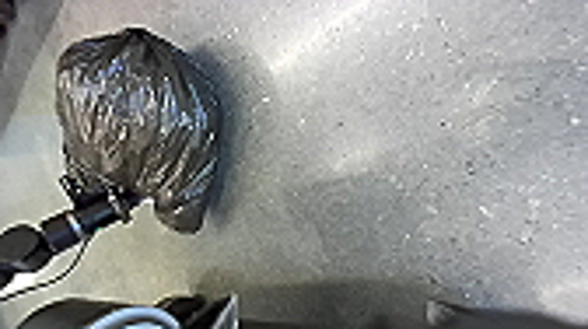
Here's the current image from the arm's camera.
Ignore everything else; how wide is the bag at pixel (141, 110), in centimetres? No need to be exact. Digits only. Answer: 23
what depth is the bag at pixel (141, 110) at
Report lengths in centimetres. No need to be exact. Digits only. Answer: 45
